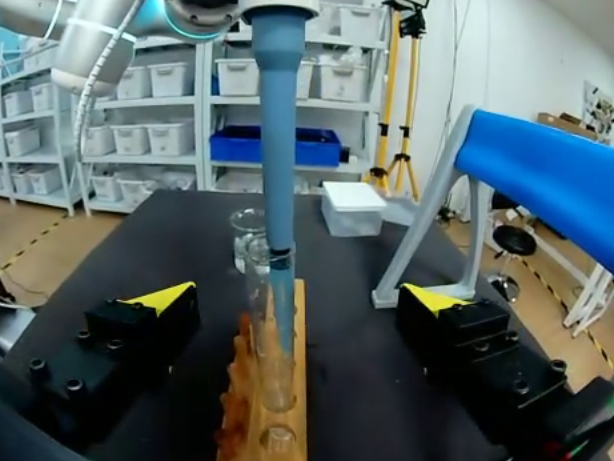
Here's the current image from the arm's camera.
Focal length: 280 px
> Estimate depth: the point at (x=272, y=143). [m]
The camera is 0.084 meters from the point at (x=272, y=143).
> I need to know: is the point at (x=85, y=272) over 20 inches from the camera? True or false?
false
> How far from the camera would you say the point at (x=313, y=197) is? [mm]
Looks like 697 millimeters.
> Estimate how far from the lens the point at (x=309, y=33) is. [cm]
Maybe 143.5 centimeters.
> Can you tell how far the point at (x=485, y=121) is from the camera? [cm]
The depth is 22.9 centimeters.
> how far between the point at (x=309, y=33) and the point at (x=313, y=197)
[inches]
Close to 53.0 inches.
